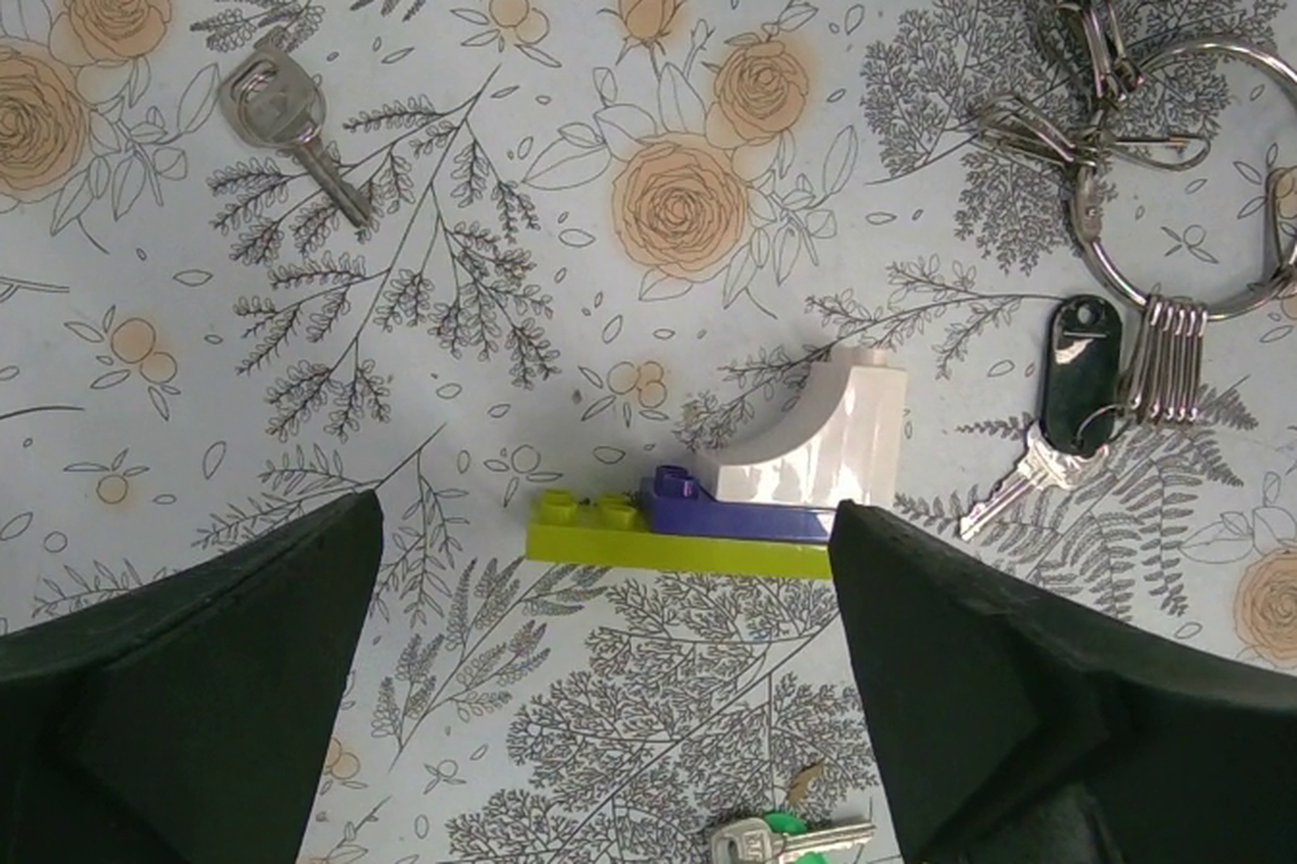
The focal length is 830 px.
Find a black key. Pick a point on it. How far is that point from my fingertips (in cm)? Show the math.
Where the fingertips would meet: at (599, 525), depth ≈ 14.9 cm
Black key: at (1086, 326), depth ≈ 24.9 cm
Ahead = object depth − fingertip depth = 24.9 − 14.9 = 10.0 cm
Right of the fingertips ≈ 14.6 cm
Down from the fingertips ≈ -4.7 cm
Total distance = √(ahead² + right² + down²) = √(10.0² + 14.6² + (-4.7)²) = 18.3 cm
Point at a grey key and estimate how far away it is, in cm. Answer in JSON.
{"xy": [270, 93], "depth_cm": 22.3}
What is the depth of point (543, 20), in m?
0.23
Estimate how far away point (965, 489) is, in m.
0.25
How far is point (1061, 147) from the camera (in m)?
0.24
